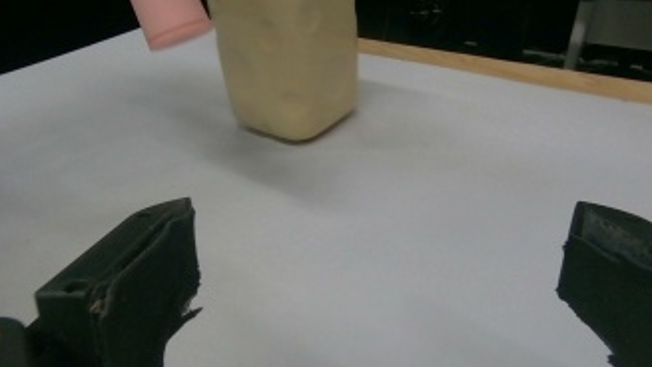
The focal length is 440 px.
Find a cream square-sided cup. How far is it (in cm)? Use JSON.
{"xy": [280, 0], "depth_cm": 25.9}
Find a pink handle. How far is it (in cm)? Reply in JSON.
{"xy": [172, 14], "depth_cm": 18.2}
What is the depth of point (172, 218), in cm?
8.3
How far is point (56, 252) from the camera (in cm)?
24.9
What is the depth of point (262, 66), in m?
0.289
